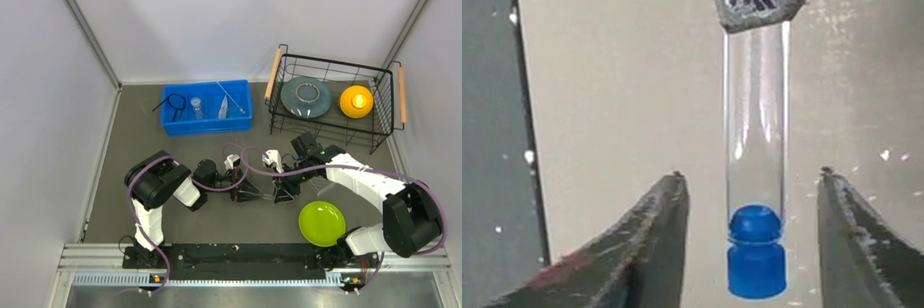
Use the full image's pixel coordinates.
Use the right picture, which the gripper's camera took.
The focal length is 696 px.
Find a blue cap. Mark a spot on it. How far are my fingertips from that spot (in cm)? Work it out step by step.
Where the fingertips would meet: pixel (752, 195), depth ~ 14.9 cm
Blue cap: pixel (756, 257), depth ~ 13.5 cm
Ahead = object depth - fingertip depth = 13.5 - 14.9 = -1.4 cm
Right of the fingertips ~ 0.1 cm
Down from the fingertips ~ 1.0 cm
Distance = sqrt(ahead**2 + right**2 + down**2) = sqrt((-1.4)**2 + 0.1**2 + 1.0**2) = 1.7 cm
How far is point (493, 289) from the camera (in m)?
0.274
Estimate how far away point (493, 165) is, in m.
0.270
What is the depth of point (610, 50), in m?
0.251
